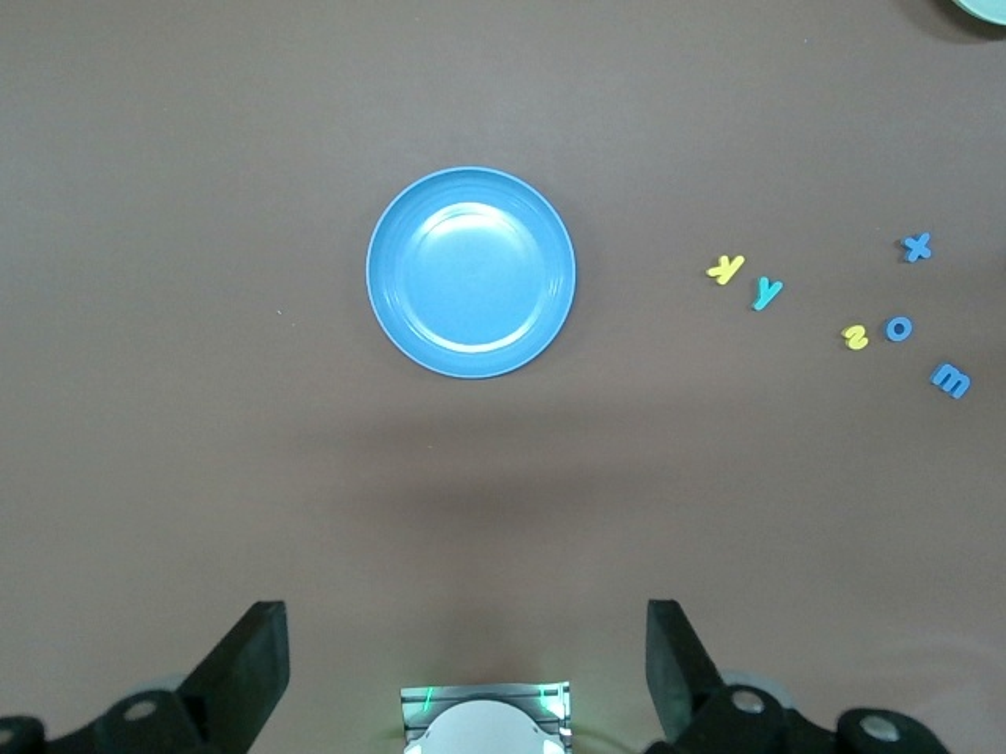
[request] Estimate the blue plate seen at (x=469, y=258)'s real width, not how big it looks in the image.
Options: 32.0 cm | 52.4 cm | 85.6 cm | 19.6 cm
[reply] 19.6 cm
